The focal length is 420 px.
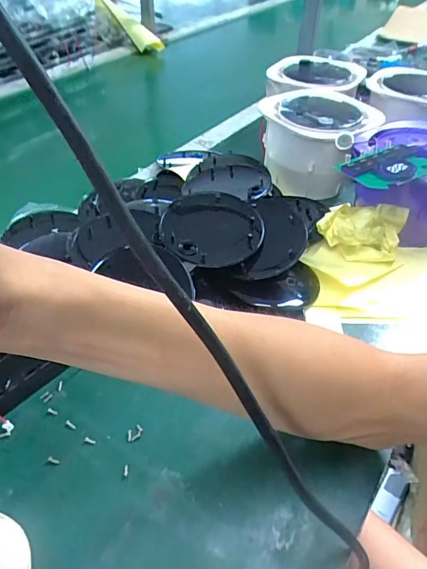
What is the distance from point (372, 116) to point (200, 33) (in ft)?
1.823

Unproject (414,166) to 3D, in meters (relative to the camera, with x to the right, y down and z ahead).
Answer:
(0.201, -0.117, 0.422)

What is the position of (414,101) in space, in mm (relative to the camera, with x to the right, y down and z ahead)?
(278, -253, 584)

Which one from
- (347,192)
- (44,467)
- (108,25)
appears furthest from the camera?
(108,25)

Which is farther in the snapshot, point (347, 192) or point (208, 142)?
point (208, 142)

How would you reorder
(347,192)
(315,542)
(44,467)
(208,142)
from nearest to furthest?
1. (315,542)
2. (44,467)
3. (347,192)
4. (208,142)

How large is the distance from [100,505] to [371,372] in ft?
0.653

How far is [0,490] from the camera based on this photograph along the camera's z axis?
290 millimetres

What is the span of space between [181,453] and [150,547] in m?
0.065

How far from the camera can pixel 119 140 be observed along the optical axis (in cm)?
120.9

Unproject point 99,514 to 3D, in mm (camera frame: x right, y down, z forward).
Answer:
(-76, 153, 280)

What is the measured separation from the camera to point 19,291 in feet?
0.511

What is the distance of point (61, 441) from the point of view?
31.8cm

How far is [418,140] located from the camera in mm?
498

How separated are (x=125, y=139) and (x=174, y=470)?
1079 mm

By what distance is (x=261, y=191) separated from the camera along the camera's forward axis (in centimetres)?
48.1

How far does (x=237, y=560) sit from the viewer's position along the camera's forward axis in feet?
0.869

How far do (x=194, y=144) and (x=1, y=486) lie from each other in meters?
0.538

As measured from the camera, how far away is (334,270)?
17.70 inches

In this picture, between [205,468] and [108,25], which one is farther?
[108,25]

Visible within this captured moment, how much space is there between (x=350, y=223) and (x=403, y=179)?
6.4 cm

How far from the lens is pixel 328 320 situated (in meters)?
0.416

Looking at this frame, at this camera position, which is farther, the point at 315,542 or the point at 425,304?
the point at 425,304
